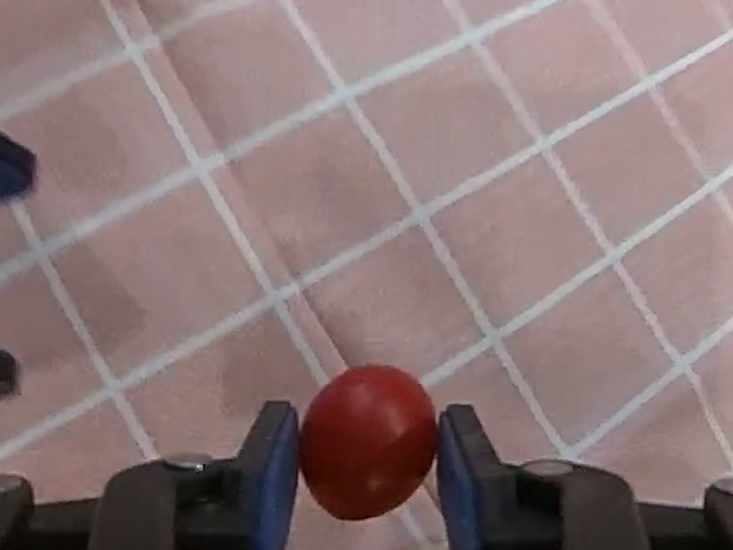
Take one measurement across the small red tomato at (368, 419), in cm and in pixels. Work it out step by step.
True span ≈ 2.7 cm
Endpoints: (368, 365), (368, 517)
Span in pixels = 517 - 365 = 152 px
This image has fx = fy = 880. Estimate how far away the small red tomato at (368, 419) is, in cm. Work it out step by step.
Depth = focal length · true span / span in pixels = 880 · 2.7 / 152 = 15.6 cm
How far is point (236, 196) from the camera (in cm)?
23.0
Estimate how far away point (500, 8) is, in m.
0.267
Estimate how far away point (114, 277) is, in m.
0.217
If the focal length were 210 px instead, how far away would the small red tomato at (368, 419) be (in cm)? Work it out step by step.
Depth = focal length · true span / span in pixels = 210 · 2.7 / 152 = 3.7 cm
